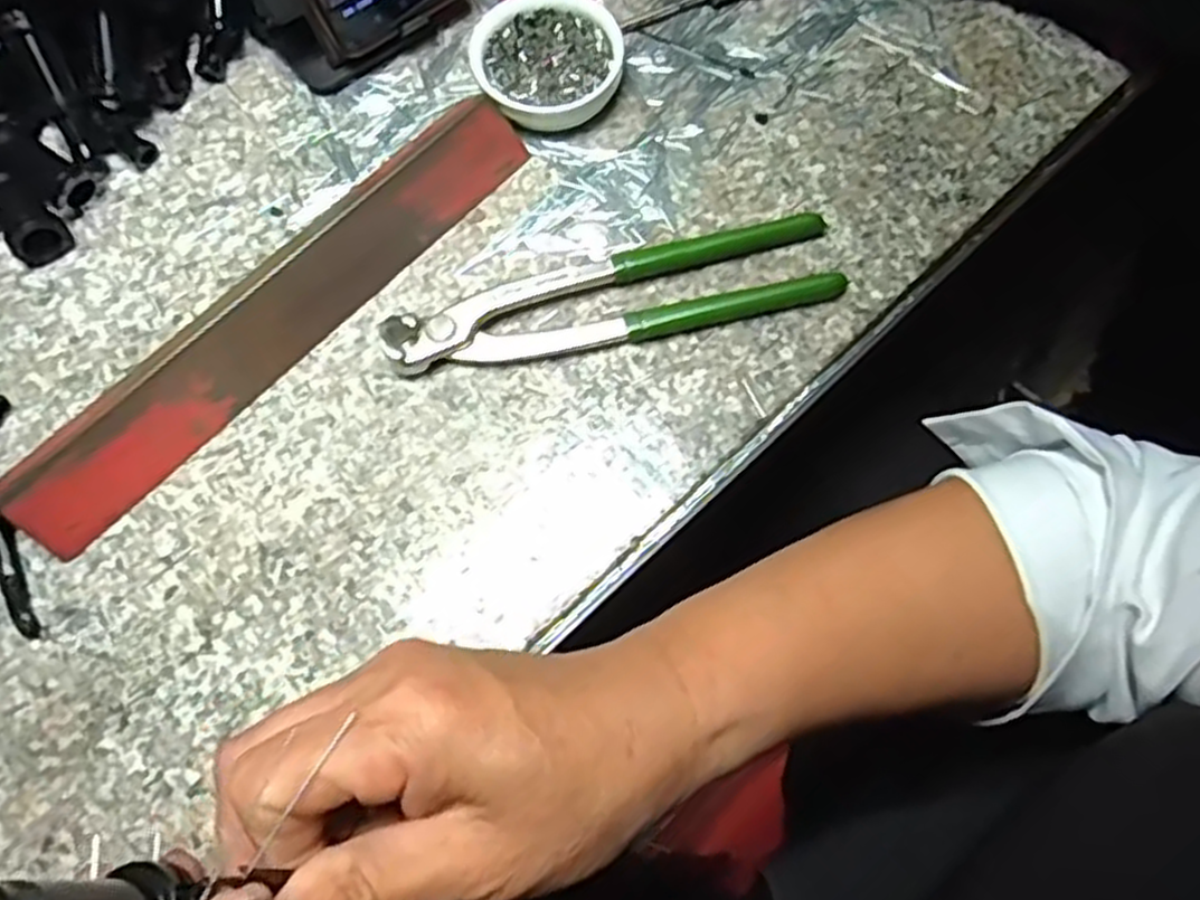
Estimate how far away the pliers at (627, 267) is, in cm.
39.4
